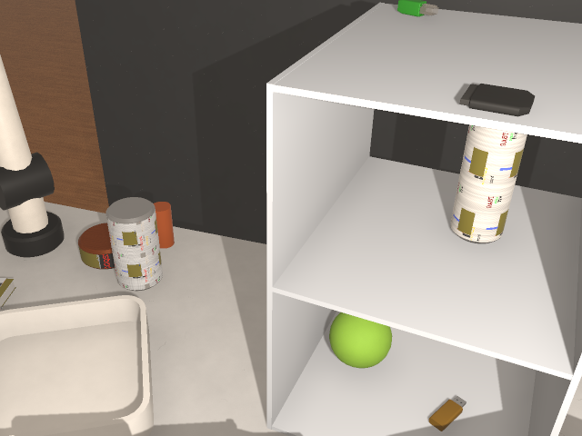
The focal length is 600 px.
does the plug @ (498, 99) sit further than 52 centimeters away from the lens
Return a boolean. -> False
Estimate the camera's range to the surface at (339, 340). Report lengths in centimetres. Reply in plain English. -> Estimated at 70.1 centimeters.
distance from camera to the cylinder @ (165, 224) (centimetres)? Reply in plain English. -> It's roughly 92.2 centimeters from the lens.
Compare the depth of the surface at (342, 134) and the surface at (542, 88); which is closer to the camera? Reply in plain English. -> Closer: the surface at (542, 88)
How much distance lies between the plug @ (498, 99) and the cylinder @ (165, 224), point to point (centimetres)? Reply in plain English. -> About 61.9 centimeters, straight-line.
